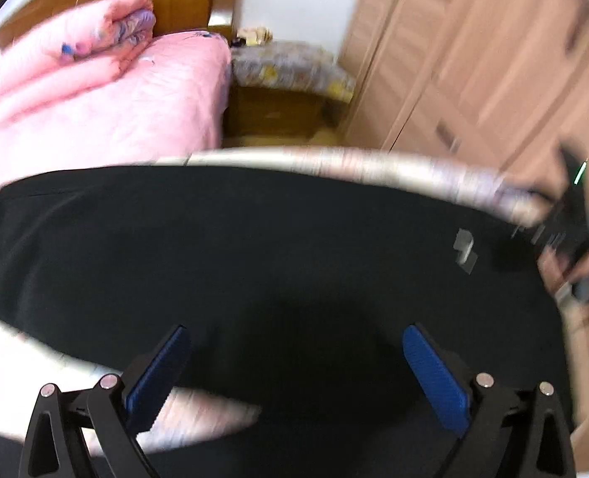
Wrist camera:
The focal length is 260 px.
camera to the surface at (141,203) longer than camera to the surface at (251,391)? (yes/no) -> Yes
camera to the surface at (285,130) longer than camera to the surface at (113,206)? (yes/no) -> Yes
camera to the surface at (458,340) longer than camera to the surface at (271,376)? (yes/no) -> Yes
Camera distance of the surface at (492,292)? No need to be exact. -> 24 cm
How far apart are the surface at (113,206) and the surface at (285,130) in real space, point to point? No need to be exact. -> 129 cm
